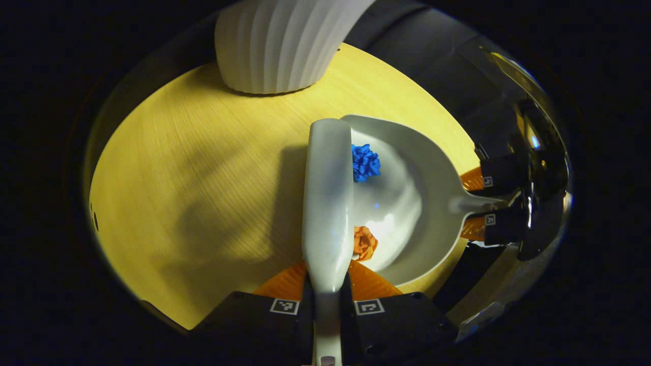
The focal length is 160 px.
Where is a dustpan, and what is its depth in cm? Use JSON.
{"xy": [407, 203], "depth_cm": 19.0}
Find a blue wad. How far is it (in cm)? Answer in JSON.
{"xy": [365, 162], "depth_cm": 16.5}
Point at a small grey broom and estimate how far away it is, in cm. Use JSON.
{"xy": [327, 193], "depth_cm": 11.0}
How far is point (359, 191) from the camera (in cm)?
18.3
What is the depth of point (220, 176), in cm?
16.1
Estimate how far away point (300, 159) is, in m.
0.185
